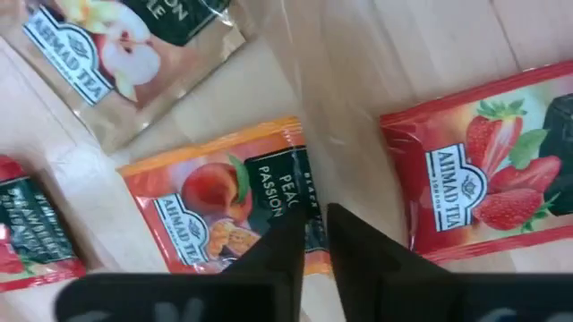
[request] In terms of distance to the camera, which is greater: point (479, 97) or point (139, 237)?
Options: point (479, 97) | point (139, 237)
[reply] point (139, 237)
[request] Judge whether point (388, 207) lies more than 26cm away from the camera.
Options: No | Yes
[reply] No
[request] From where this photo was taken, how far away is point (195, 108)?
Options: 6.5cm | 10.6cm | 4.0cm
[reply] 10.6cm
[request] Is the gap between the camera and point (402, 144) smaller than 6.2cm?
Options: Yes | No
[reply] No
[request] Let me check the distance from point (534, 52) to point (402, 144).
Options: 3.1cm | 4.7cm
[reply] 4.7cm
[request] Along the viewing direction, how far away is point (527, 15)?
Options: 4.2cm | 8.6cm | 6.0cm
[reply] 8.6cm
